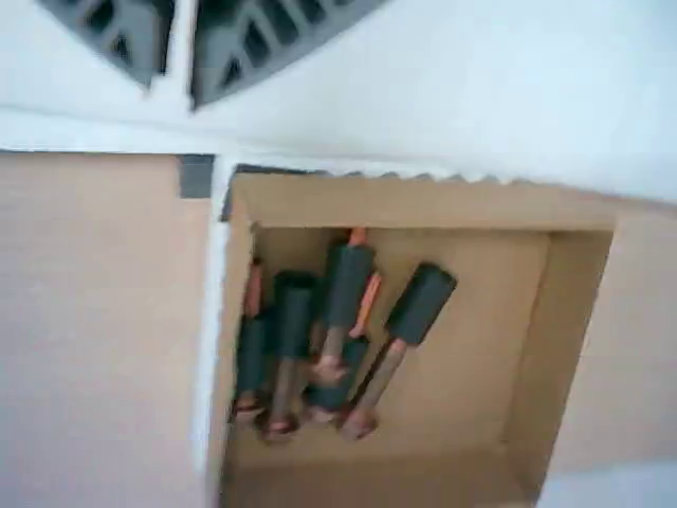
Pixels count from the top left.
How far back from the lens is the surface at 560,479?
0.31 m
